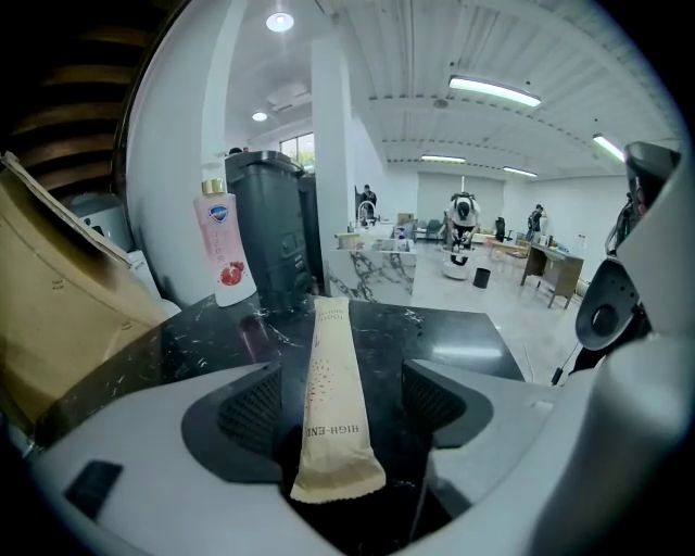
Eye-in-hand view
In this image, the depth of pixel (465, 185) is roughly 4.786 m.
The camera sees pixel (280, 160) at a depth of 0.722 m.
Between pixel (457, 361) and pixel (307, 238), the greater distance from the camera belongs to pixel (307, 238).
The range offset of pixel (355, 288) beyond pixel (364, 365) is 0.758 m.
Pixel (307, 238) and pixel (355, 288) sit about 0.684 m from each other.
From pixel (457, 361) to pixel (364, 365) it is 0.098 m.
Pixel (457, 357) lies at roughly 0.144 m from the camera.
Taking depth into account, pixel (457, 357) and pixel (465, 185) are 7.173 m apart.
